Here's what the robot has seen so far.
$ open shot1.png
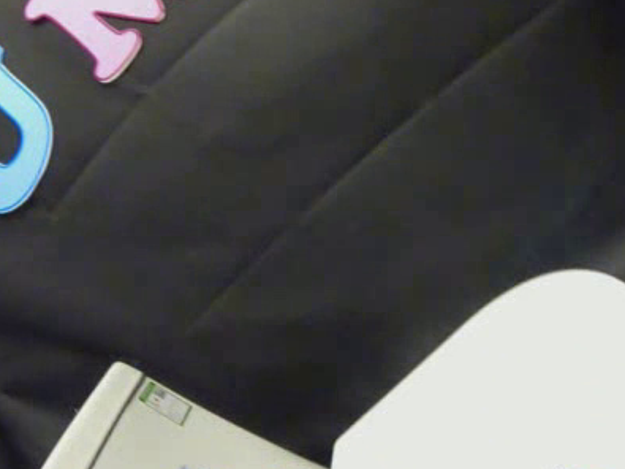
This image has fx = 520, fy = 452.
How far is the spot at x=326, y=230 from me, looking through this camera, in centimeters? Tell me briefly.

Approximately 90.0 centimetres.

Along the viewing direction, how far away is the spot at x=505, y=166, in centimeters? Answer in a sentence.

Its depth is about 85.5 centimetres.

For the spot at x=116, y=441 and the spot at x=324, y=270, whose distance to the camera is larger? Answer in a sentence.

The spot at x=324, y=270 lies farther out.

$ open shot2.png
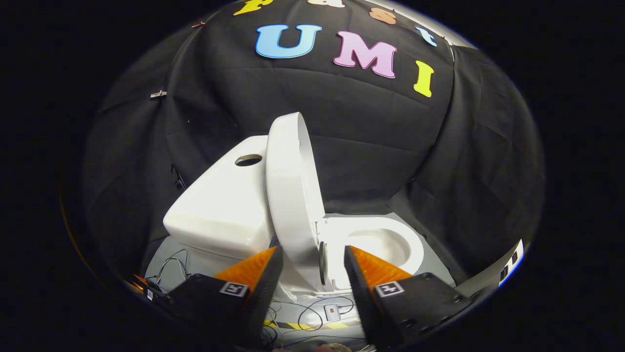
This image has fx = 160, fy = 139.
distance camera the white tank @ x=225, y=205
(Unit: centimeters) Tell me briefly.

12.9 centimetres from the camera.

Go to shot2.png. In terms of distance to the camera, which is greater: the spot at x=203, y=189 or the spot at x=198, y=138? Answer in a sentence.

The spot at x=198, y=138 is farther.

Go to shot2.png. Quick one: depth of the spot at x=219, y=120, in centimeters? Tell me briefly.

63.6 centimetres or so.

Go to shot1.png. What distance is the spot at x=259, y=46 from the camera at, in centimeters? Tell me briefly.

81.1 centimetres or so.

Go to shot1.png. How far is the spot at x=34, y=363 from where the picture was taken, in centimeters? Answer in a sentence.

I'd estimate 103.4 centimetres.

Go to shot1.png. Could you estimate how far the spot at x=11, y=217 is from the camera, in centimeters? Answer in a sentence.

It's roughly 92.9 centimetres from the lens.

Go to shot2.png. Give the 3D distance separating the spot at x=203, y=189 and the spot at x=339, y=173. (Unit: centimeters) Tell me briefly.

Looks like 83.8 centimetres.

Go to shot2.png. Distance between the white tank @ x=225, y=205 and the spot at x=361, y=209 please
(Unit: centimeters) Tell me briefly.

roughly 111.5 centimetres

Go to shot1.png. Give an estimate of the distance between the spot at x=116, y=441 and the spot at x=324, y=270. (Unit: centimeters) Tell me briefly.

Straight line: 53.0 centimetres.

